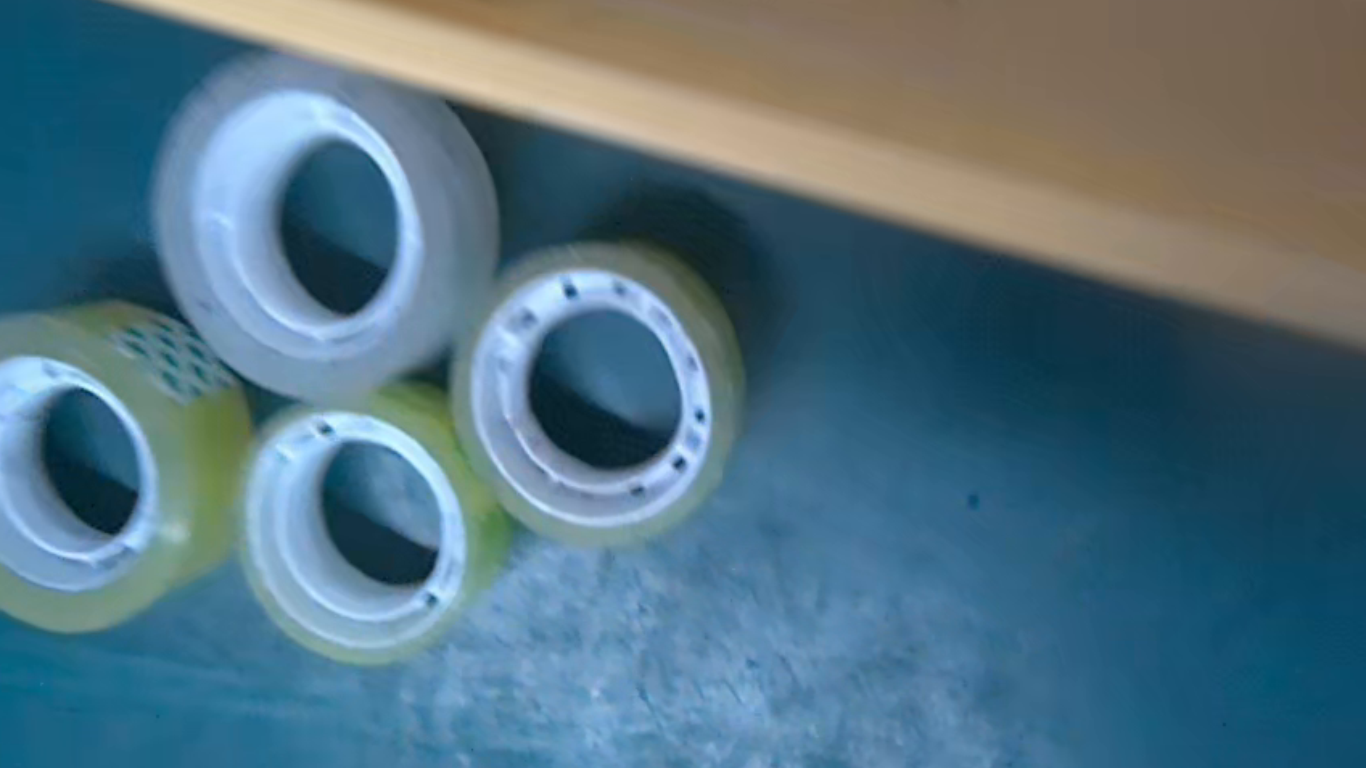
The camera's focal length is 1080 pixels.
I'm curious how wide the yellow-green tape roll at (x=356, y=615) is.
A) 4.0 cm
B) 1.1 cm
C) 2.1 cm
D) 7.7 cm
A) 4.0 cm
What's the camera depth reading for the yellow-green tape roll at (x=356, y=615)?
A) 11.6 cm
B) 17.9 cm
B) 17.9 cm
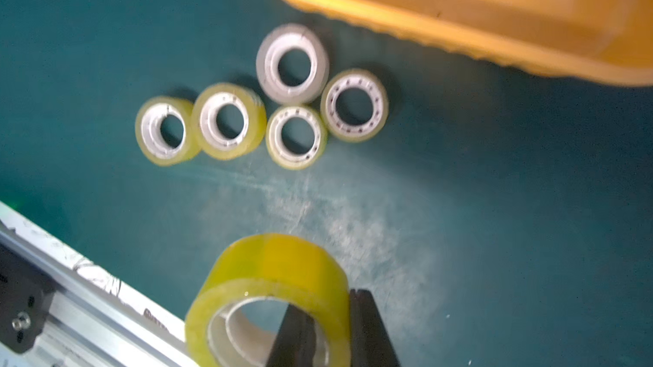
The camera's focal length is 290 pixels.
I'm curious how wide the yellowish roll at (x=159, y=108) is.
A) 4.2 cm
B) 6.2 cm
A) 4.2 cm
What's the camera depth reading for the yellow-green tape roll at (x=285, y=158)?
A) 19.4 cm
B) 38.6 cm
A) 19.4 cm
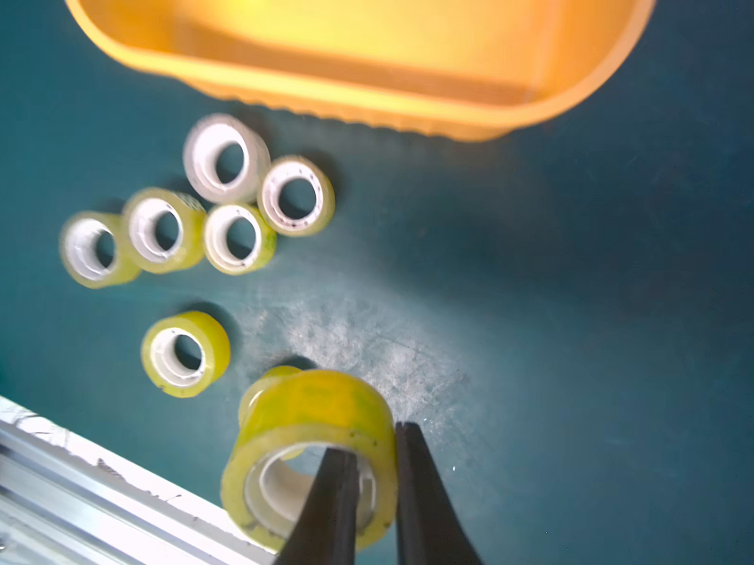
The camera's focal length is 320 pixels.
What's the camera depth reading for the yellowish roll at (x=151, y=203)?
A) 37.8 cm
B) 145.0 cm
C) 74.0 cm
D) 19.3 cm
D) 19.3 cm
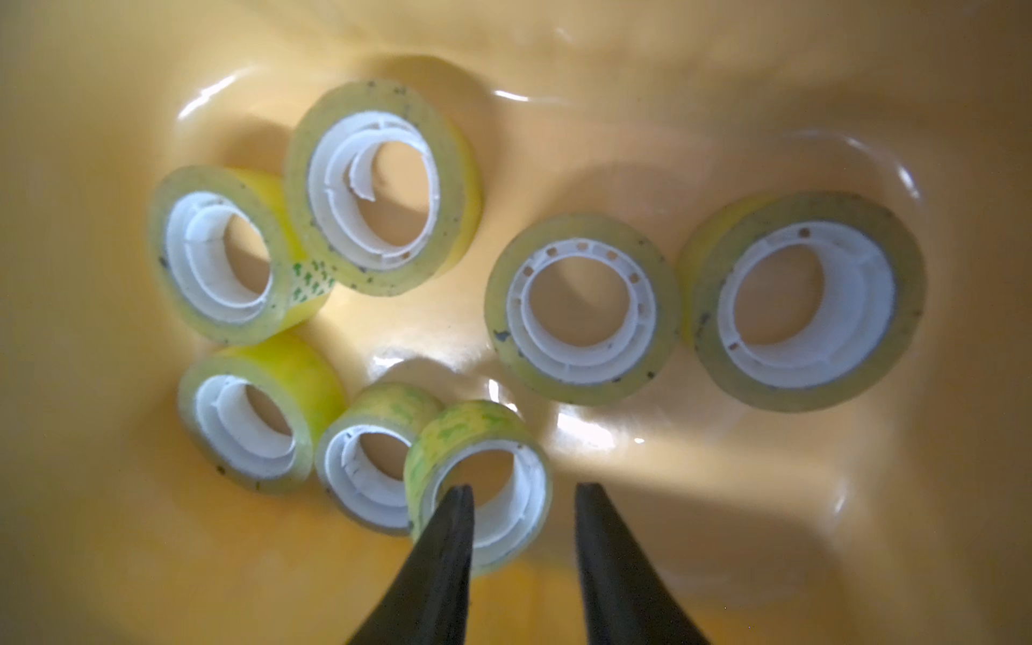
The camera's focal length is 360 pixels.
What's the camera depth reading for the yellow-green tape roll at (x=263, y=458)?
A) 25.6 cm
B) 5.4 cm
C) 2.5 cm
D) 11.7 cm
D) 11.7 cm
